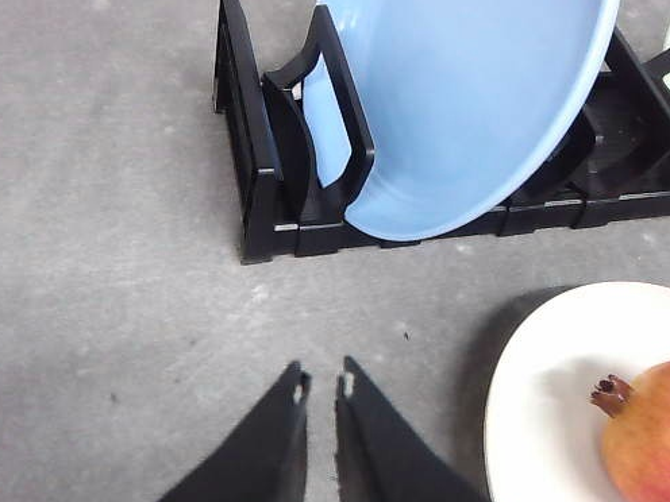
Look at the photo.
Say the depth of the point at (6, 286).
0.294 m
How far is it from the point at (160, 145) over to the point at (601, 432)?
0.284 m
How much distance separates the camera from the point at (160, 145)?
0.355 m
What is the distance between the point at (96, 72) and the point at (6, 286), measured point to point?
0.151 m
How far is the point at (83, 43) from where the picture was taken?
0.382 m
